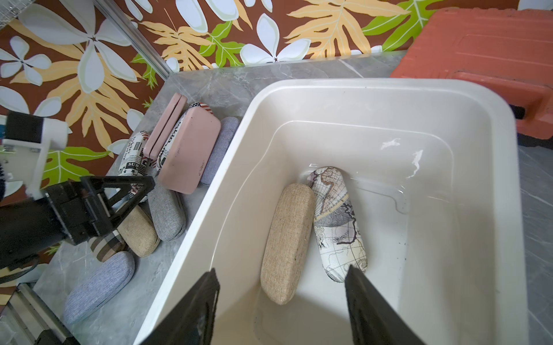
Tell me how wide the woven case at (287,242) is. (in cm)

6.1 cm

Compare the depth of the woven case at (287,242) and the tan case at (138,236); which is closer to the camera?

the woven case

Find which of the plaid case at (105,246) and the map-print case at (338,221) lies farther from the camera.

the plaid case

